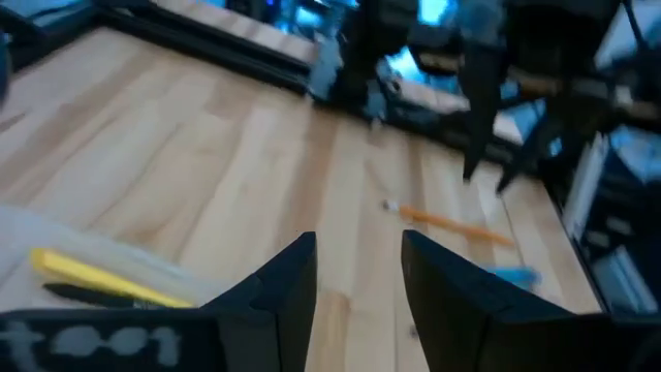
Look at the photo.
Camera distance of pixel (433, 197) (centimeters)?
about 44.3 centimeters
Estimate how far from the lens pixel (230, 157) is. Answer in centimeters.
about 37.8 centimeters
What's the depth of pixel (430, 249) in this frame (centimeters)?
about 8.9 centimeters
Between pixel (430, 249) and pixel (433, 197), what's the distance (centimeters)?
about 37.0 centimeters
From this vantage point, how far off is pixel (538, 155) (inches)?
about 8.6 inches
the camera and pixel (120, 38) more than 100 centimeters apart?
nope
